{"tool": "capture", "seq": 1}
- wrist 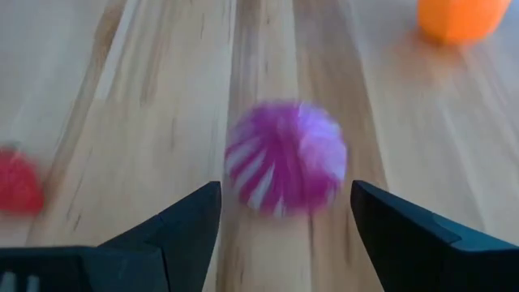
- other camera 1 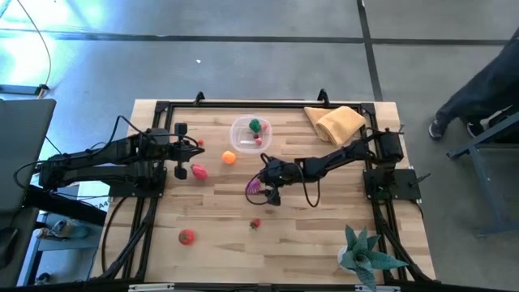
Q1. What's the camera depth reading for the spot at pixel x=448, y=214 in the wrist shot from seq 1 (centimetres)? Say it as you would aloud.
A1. Thirteen centimetres

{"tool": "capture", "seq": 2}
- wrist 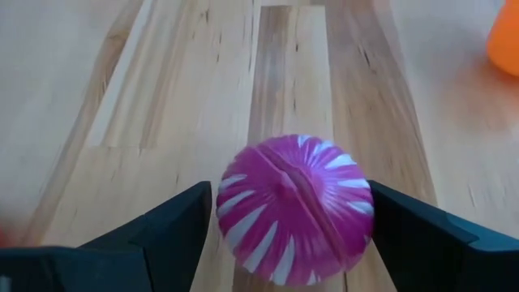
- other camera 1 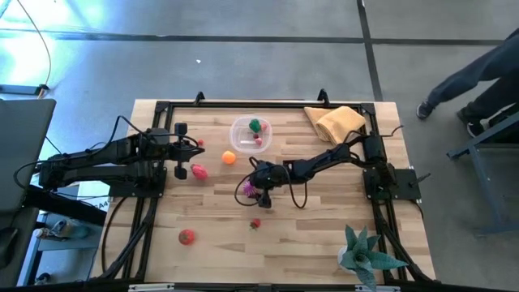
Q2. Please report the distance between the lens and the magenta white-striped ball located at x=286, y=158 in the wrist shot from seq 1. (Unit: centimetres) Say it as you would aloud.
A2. Eleven centimetres

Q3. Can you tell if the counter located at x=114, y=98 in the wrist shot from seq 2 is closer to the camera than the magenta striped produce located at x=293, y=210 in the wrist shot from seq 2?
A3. Nope

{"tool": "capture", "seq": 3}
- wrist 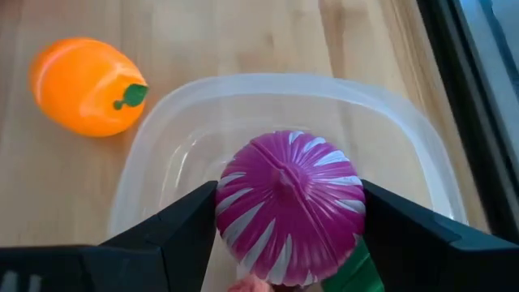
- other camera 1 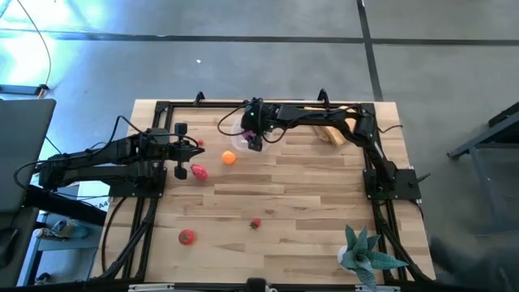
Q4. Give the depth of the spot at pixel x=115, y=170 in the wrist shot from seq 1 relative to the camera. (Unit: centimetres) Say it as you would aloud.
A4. Fifteen centimetres

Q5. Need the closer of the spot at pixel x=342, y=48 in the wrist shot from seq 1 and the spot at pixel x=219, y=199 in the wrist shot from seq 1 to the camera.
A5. The spot at pixel x=219, y=199 in the wrist shot from seq 1

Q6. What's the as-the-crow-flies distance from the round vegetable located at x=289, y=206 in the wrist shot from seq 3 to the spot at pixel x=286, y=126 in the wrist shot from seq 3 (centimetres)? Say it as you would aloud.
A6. Eleven centimetres

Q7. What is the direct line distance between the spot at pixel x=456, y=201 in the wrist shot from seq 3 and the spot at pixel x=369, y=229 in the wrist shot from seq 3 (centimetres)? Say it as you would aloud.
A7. Fourteen centimetres

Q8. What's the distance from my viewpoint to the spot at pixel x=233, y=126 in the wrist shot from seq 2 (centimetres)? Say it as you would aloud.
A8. Fourteen centimetres

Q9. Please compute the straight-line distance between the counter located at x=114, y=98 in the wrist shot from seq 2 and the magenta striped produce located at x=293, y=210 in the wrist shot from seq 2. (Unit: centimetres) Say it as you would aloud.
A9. Thirteen centimetres

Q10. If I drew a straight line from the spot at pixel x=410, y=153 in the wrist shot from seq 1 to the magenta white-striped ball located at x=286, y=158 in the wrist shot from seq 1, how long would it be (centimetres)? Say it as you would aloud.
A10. Eight centimetres

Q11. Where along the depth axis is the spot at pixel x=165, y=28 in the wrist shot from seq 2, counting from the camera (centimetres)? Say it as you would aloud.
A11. Eighteen centimetres

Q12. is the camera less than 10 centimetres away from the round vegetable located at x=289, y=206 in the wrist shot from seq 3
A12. Yep

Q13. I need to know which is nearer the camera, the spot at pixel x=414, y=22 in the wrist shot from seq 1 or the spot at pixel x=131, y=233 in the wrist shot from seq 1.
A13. The spot at pixel x=131, y=233 in the wrist shot from seq 1

